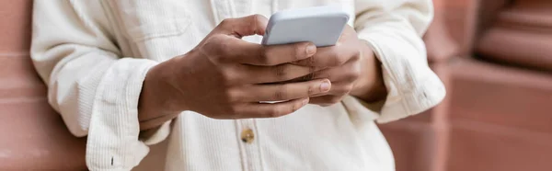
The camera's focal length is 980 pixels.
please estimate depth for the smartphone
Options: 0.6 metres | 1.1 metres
1.1 metres
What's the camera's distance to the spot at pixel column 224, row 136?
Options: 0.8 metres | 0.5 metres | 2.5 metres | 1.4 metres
1.4 metres
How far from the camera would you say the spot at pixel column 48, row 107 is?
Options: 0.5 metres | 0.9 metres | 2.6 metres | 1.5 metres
1.5 metres
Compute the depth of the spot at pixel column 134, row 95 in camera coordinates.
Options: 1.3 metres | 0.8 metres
1.3 metres
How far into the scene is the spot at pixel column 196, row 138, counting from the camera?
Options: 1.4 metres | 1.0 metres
1.4 metres
